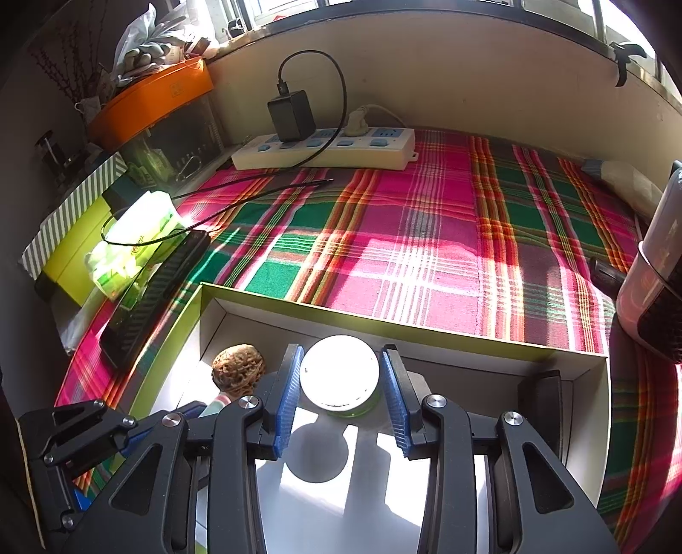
farther object (the spot at column 351, row 393 | the spot at column 432, row 435)	the spot at column 351, row 393
Distance (the spot at column 307, row 504, the spot at column 351, row 393)	68 millimeters
the spot at column 495, row 380-the spot at column 340, row 154 closer to camera	the spot at column 495, row 380
distance to the spot at column 474, row 299 minus distance to the spot at column 307, row 504	54 millimeters
depth of the spot at column 533, row 200	198 millimeters
